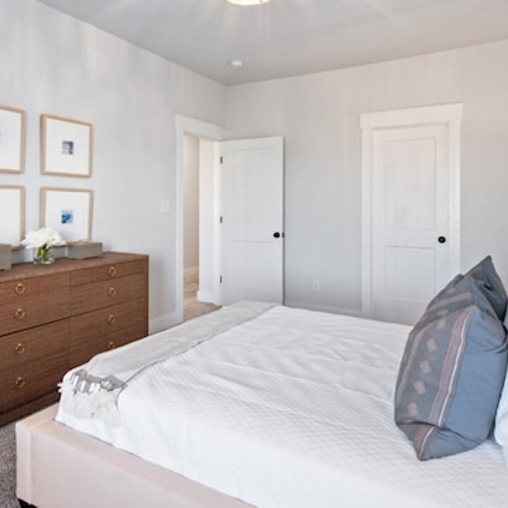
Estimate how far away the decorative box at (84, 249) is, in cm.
311.1
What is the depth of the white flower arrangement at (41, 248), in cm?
280.1
